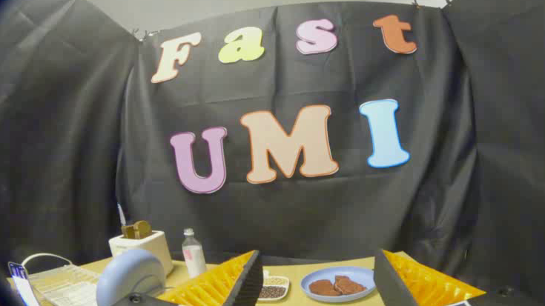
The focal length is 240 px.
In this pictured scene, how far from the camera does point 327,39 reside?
1029 mm

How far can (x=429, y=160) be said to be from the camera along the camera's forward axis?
0.767 m

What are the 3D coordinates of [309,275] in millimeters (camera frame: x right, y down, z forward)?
(86, 387, 588)

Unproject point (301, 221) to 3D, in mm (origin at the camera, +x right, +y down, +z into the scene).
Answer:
(104, 303, 903)

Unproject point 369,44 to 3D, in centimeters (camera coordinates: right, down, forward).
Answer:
(42.8, -59.3, 97.2)

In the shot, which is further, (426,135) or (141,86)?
(141,86)

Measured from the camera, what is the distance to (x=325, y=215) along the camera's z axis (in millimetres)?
881

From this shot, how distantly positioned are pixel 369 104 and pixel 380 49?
1.161 ft

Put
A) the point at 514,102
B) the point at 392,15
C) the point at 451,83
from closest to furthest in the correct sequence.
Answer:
the point at 514,102 < the point at 451,83 < the point at 392,15

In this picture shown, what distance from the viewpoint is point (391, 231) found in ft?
2.499

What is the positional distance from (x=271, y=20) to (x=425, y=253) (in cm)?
144.4

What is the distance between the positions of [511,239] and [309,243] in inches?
30.79

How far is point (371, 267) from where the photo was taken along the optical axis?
623mm

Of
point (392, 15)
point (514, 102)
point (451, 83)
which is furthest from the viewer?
point (392, 15)

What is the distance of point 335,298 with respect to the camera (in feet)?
1.431

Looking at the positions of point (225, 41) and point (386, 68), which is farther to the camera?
point (225, 41)

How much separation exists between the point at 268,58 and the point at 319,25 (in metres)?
0.339

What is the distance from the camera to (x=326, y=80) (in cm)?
97.9

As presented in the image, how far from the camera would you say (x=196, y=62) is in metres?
1.145

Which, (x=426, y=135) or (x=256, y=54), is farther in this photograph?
(x=256, y=54)

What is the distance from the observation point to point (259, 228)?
0.939 meters

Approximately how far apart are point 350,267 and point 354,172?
41.5cm

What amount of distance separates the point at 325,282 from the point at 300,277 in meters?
0.102
